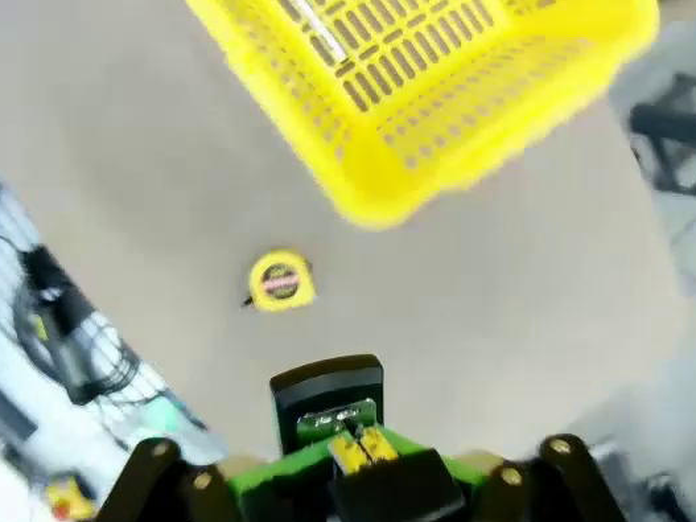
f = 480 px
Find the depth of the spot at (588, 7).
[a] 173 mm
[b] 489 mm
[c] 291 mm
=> c
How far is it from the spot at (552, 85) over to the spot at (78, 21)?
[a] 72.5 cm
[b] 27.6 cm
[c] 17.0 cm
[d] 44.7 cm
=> d
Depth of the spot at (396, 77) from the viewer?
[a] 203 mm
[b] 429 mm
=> b
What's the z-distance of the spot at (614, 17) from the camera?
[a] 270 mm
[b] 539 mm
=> a
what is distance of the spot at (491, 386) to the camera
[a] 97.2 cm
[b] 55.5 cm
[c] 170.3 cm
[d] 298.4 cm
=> b
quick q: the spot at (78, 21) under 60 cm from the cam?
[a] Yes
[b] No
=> a
